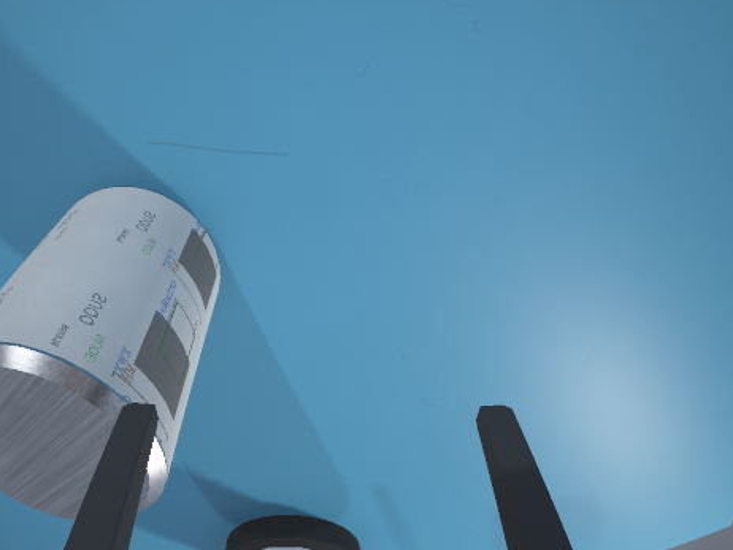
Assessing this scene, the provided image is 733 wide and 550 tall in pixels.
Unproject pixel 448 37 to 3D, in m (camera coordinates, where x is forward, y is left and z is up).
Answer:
(0.188, -0.031, 0.085)

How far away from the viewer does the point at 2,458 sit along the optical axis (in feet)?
0.442

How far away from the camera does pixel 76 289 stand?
0.143 meters

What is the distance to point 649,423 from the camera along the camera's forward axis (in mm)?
310

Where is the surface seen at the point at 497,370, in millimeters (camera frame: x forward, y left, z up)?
(272, -65, -48)

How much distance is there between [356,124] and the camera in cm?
20.3

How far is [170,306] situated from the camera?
0.168 metres

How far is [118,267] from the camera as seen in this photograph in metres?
0.160

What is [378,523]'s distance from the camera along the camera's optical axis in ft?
1.105

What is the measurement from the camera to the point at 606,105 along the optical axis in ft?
0.673

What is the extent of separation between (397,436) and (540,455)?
9.1cm

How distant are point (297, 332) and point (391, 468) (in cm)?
11.1
